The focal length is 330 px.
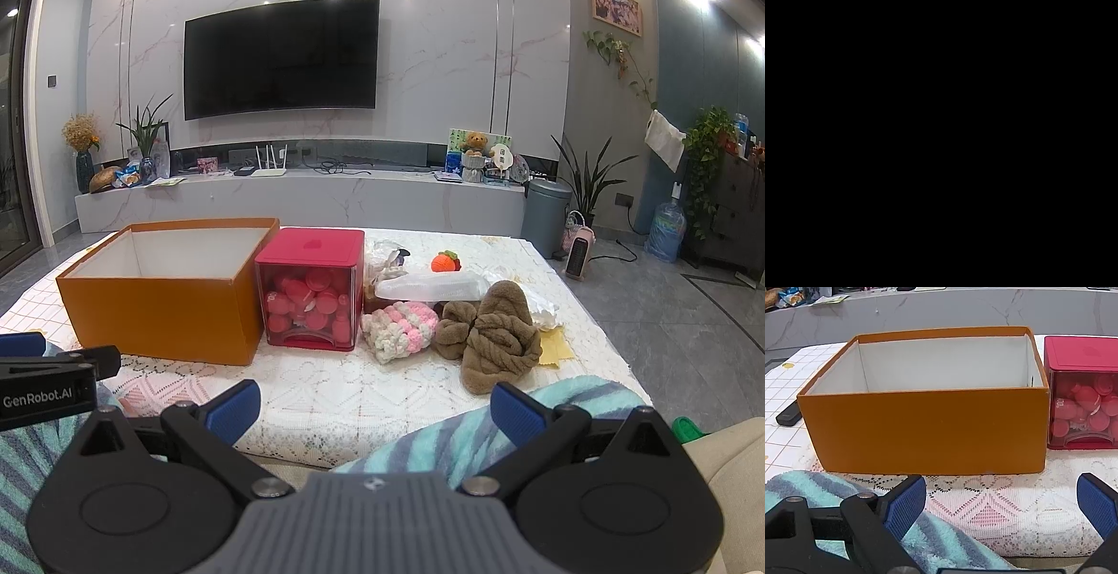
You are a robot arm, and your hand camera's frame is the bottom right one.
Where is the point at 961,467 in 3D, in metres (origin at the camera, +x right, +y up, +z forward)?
(0.023, -0.043, 0.381)

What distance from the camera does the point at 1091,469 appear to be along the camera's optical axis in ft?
1.175

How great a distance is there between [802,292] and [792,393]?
1.790 m

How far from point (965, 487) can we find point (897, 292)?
177.3 cm

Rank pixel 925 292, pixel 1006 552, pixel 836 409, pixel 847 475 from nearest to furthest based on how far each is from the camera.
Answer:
1. pixel 1006 552
2. pixel 836 409
3. pixel 847 475
4. pixel 925 292

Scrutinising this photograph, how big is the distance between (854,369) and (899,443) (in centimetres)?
20.3

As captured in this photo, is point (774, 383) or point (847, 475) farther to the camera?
point (774, 383)

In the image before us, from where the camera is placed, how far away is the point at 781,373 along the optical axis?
2.327 feet

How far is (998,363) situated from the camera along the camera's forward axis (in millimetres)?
501

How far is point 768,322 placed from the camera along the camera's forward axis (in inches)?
82.90

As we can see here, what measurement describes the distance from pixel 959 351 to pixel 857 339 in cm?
17.3

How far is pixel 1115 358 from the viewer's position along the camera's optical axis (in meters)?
0.339

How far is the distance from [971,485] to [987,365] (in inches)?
8.63

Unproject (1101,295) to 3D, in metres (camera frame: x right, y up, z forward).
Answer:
(0.892, 0.770, 1.592)

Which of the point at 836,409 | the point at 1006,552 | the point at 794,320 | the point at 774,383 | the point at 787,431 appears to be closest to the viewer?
the point at 1006,552

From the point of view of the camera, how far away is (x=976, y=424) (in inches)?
13.66

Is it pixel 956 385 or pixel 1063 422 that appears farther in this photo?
pixel 956 385

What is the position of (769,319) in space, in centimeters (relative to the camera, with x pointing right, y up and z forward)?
(-131.2, 76.8, 208.9)

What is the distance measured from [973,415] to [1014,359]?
0.646 ft

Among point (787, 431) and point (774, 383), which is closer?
point (787, 431)

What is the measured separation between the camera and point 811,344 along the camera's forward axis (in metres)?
2.139

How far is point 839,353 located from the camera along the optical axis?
46.7cm

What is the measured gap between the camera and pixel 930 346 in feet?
1.677
